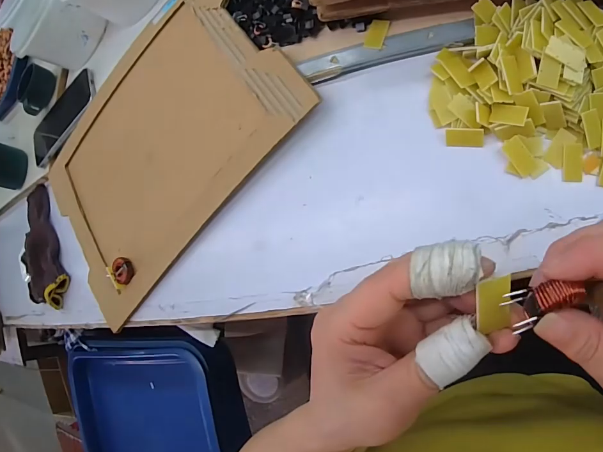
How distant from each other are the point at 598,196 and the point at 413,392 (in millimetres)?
203

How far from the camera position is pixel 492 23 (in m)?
0.235

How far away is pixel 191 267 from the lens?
367 mm

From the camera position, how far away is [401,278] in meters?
0.149

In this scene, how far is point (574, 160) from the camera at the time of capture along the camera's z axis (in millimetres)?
229

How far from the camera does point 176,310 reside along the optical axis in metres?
0.376

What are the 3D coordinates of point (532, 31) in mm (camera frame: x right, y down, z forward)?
(151, -136, 211)

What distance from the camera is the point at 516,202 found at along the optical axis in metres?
0.250

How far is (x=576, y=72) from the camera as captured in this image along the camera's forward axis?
202 mm

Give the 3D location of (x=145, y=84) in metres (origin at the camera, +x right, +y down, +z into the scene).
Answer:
(-0.178, -0.147, 0.385)

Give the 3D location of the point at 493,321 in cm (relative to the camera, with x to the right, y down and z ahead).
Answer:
(7.7, 4.1, 14.5)

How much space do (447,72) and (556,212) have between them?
13.4cm

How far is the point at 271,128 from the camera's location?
316 mm

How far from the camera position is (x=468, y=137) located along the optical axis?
0.261 m

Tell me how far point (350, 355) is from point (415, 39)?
0.246 m

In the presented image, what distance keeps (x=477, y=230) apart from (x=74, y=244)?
46.0 centimetres
